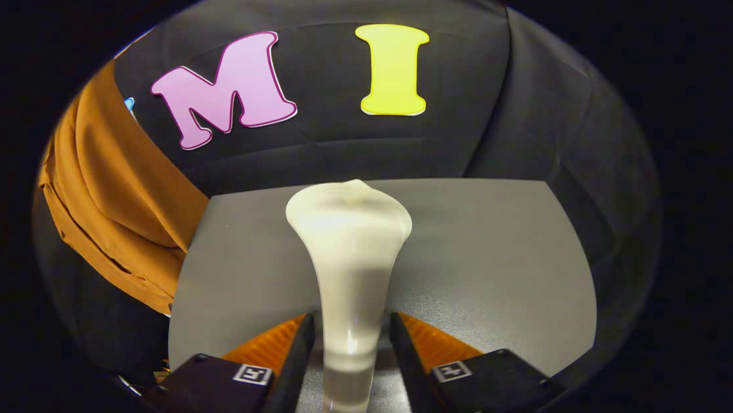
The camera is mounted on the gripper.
the grey table near <492, 259> z-depth ... 18 centimetres.
point <404, 72> minus point <314, 275> depth ... 22 centimetres.
estimated 3D distance, point <499, 115> to the grey table near <492, 259> ... 55 centimetres.
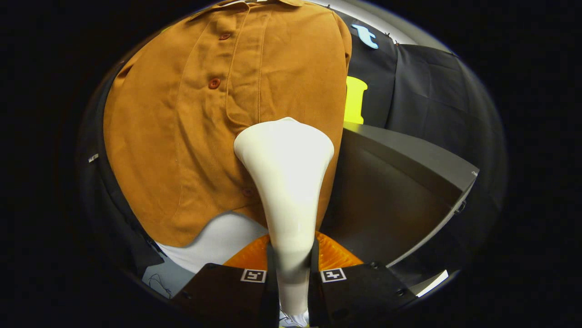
the shirt near <218, 127> z-depth ... 14 centimetres.
point <357, 74> minus point <306, 212> depth ... 44 centimetres.
estimated 3D distance, point <367, 188> to point <326, 123> ... 10 centimetres.
